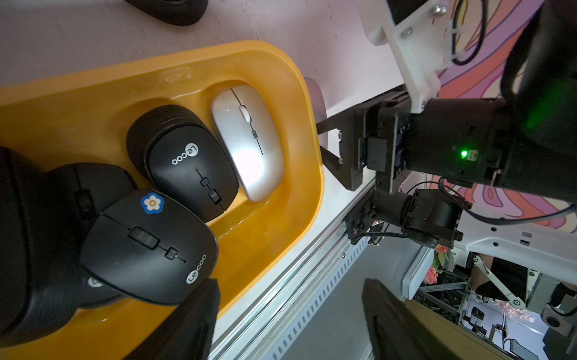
Suppose a calibration error shifted a marker from the silver mouse at (241, 116) to the black mouse at (149, 251). In which direction is the shift, right or left? -> left
To drag the black mouse at (149, 251) toward the centre of the photo, which way should it be pulled, right or left? -> right
